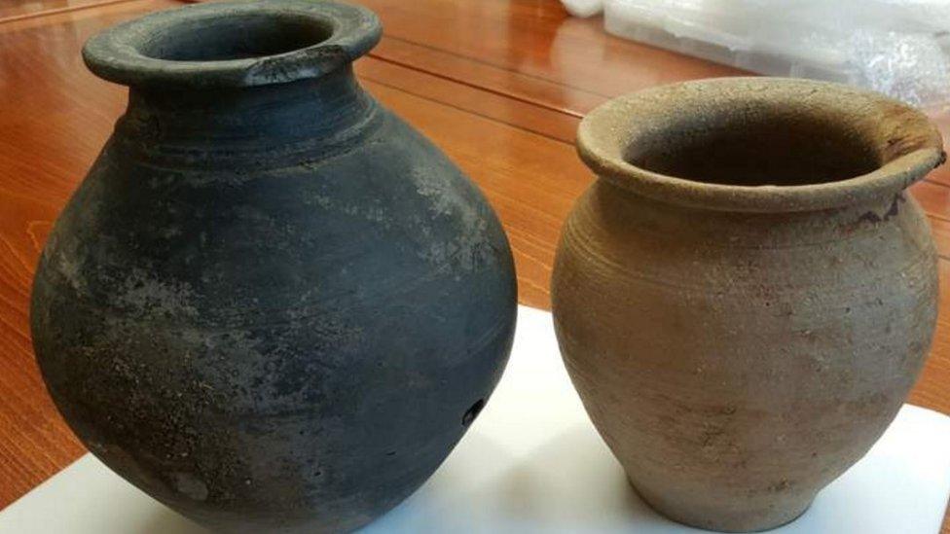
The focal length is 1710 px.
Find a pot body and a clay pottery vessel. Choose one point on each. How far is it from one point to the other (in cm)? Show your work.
Pot body: at (273, 305), depth ≈ 56.9 cm
Clay pottery vessel: at (747, 288), depth ≈ 58.7 cm
Gap in the image plane ≈ 16.1 cm
Depth gap = 58.7 - 56.9 = 1.8 cm
Straight-line distance = √(gap in the image plane² + depth gap²) = √(16.1² + 1.8²) = 16.2 cm
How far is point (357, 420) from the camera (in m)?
0.59
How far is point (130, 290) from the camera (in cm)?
57.6
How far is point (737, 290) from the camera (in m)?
0.59
